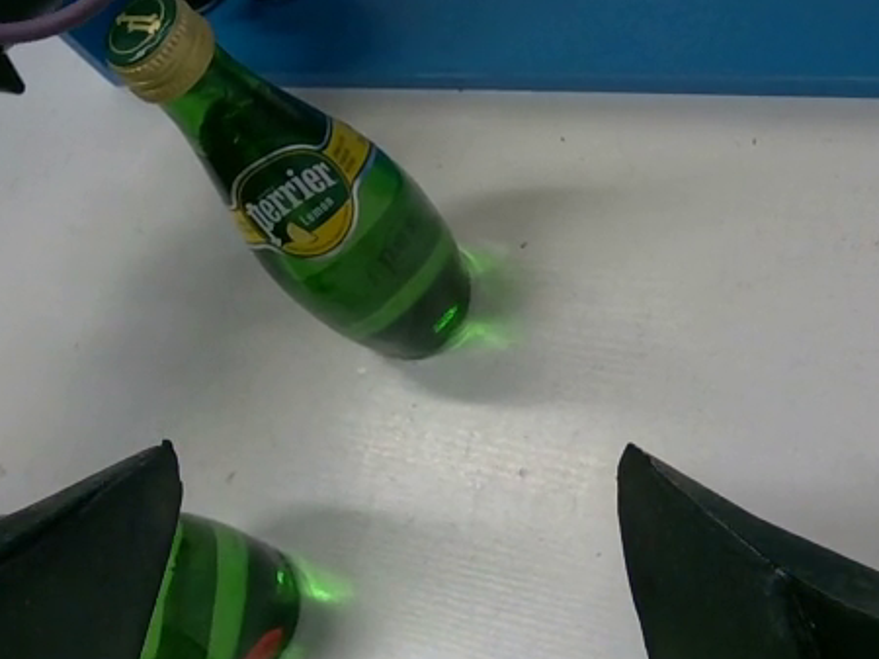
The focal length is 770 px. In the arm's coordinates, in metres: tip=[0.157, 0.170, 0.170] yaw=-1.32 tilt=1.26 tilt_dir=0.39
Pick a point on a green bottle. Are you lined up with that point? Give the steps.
Green bottle: pixel (348, 233)
Spot straight below the gripper: (591, 565)
Gap right in the image ≈ -0.054 m
Gap up in the image ≈ 0.103 m
Image right, in the arm's axes = (cos(yaw), sin(yaw)) = (cos(-1.32), sin(-1.32)) = (0.248, -0.969)
Image up, in the arm's axes = (-sin(yaw), cos(yaw)) = (0.969, 0.248)
Move = gap right * image right + gap up * image up = -0.054 * (0.248, -0.969) + 0.103 * (0.969, 0.248) = (0.086, 0.078) m
Target = tip + move = (0.157, 0.170) + (0.086, 0.078) = (0.243, 0.248) m
Length of the move = sqrt(0.086^2 + 0.078^2) = 0.116 m
Lined up (within 0.02 m)? 0.116 >= 0.02, so no
